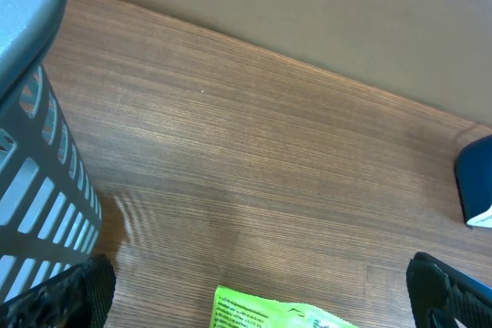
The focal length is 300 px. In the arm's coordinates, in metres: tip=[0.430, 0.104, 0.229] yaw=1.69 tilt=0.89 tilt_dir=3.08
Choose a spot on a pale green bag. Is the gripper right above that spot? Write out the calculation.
Pale green bag: at (241, 310)
Where the gripper would land: (210, 286)
Error right in the image: about 0.032 m
Error up in the image: about -0.022 m
Image right, in the arm's axes = (cos(yaw), sin(yaw)) = (cos(1.69), sin(1.69)) = (-0.119, 0.993)
Image up, in the arm's axes = (-sin(yaw), cos(yaw)) = (-0.993, -0.119)
Move = error right * image right + error up * image up = 0.032 * (-0.119, 0.993) + (-0.022) * (-0.993, -0.119) = (0.018, 0.034) m
Target = tip + move = (0.430, 0.104) + (0.018, 0.034) = (0.448, 0.138) m
Distance to move = sqrt(0.018^2 + 0.034^2) = 0.038 m
Lined up (within 0.02 m)? 0.038 >= 0.02, so no
